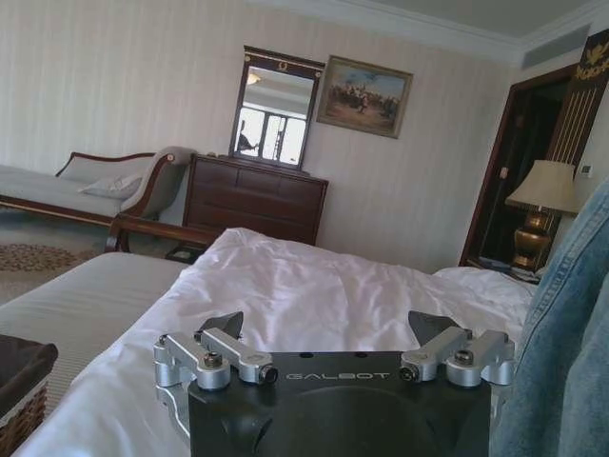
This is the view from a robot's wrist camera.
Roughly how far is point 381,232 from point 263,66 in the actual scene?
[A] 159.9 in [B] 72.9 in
[B] 72.9 in
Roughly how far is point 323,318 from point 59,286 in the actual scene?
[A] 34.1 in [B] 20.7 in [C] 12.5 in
[A] 34.1 in
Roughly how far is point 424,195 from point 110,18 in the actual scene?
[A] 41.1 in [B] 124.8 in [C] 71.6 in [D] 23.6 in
[B] 124.8 in
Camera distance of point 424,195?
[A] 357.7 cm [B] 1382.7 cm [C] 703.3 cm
[A] 357.7 cm
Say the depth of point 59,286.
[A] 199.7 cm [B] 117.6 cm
[B] 117.6 cm
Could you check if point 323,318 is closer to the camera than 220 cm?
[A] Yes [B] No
[A] Yes
